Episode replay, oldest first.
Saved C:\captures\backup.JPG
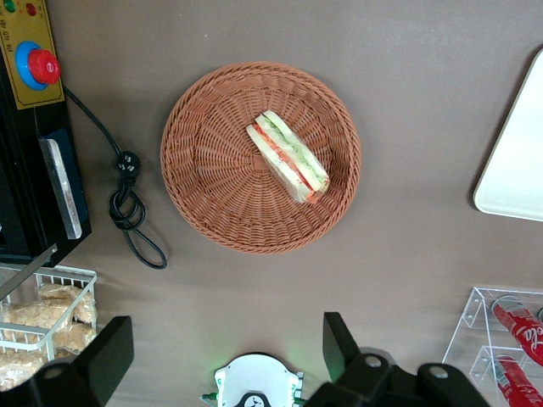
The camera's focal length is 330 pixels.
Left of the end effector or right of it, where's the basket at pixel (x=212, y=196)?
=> left
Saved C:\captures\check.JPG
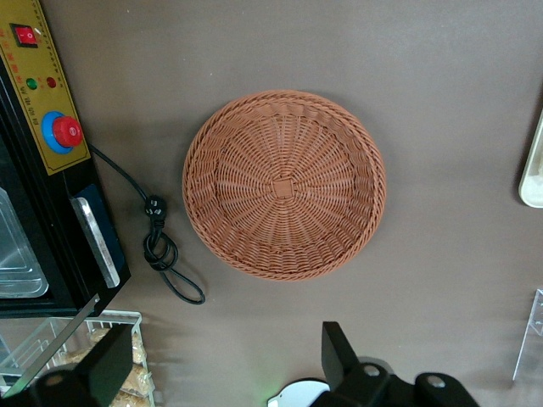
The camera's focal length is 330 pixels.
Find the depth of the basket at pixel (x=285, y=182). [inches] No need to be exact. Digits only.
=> 20
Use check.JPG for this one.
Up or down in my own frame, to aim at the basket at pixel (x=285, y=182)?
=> up
